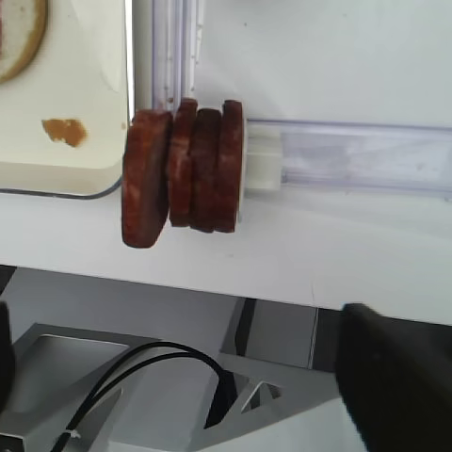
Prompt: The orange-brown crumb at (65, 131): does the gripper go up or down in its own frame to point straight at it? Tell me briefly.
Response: The gripper should go up.

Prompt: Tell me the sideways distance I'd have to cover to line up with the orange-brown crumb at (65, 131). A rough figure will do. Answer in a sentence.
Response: The lateral offset of the orange-brown crumb at (65, 131) from the gripper fingertips is 6 centimetres left.

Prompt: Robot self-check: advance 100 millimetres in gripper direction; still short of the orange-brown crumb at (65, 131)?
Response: Yes

